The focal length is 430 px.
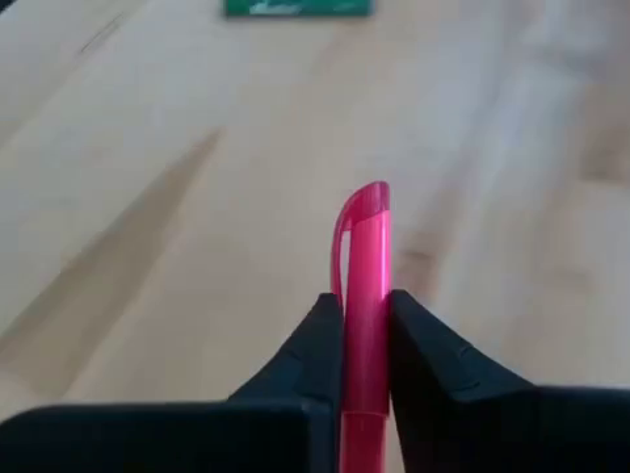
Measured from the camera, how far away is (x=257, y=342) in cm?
14.0

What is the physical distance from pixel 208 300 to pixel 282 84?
98 millimetres

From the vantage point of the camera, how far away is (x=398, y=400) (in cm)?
8.0

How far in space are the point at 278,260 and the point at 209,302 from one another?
0.03 m

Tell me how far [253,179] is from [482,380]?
0.12 metres

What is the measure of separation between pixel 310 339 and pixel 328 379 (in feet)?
0.05

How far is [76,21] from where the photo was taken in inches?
7.60

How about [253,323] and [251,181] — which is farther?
[251,181]

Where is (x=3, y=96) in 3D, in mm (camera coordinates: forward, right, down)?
(175, -128, -57)

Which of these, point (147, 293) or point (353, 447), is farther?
point (147, 293)

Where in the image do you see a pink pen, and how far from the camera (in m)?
[361,243], 0.104 m

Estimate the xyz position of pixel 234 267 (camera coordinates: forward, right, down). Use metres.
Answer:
(0.150, -0.028, 0.011)

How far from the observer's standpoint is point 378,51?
19.5 centimetres

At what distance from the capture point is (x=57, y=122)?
0.560 ft

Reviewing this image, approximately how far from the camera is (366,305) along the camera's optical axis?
3.73 inches

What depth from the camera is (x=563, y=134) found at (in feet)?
0.60

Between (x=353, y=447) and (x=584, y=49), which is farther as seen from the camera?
(x=584, y=49)

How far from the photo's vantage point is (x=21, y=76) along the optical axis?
17.9cm
